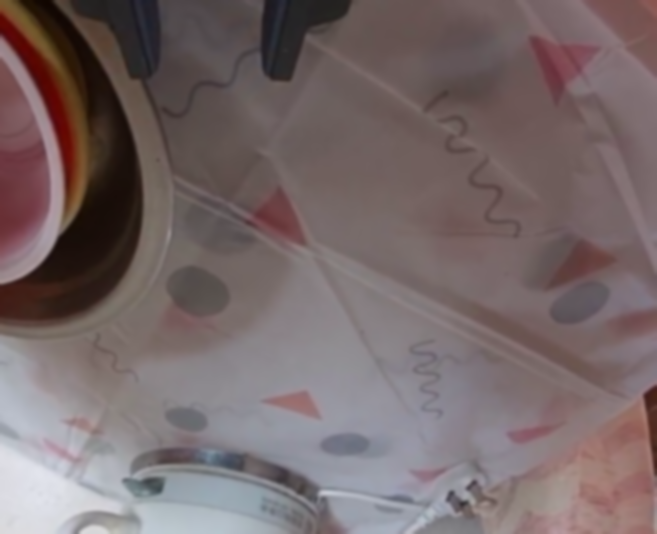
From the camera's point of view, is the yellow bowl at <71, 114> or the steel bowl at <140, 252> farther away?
In this photo, of the steel bowl at <140, 252> and the yellow bowl at <71, 114>, the more distant one is the steel bowl.
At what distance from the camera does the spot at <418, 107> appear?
The spot at <418, 107> is at a depth of 17.5 cm.
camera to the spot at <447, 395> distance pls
The camera's distance to the spot at <447, 395> comes out to 28.5 cm.
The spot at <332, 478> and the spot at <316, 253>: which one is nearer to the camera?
Out of the spot at <332, 478> and the spot at <316, 253>, closest to the camera is the spot at <316, 253>.
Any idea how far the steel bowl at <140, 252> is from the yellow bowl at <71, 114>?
A string stretched from the steel bowl at <140, 252> to the yellow bowl at <71, 114> would measure 4.9 cm.
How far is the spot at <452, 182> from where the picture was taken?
The spot at <452, 182> has a depth from the camera of 19.4 cm.
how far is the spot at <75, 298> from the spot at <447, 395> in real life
Going straight from the spot at <447, 395> to the spot at <75, 298> covers 20.0 cm.
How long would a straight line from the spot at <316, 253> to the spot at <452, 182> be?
The straight-line distance between the spot at <316, 253> and the spot at <452, 182> is 6.3 cm.
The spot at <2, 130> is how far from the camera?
The camera's distance to the spot at <2, 130> comes out to 17.1 cm.
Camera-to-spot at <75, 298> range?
From where the picture was taken, the spot at <75, 298> is about 18.2 cm away.
